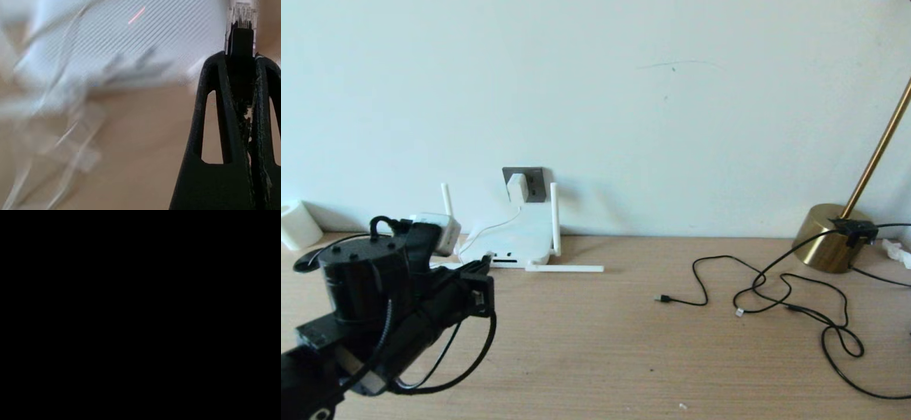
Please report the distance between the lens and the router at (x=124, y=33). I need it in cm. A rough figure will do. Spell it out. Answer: thirty-six centimetres
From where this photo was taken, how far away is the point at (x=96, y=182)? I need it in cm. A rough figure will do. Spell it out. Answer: thirty-two centimetres
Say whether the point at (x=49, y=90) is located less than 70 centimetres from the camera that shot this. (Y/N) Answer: Y
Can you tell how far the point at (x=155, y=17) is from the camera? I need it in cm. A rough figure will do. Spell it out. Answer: thirty-six centimetres
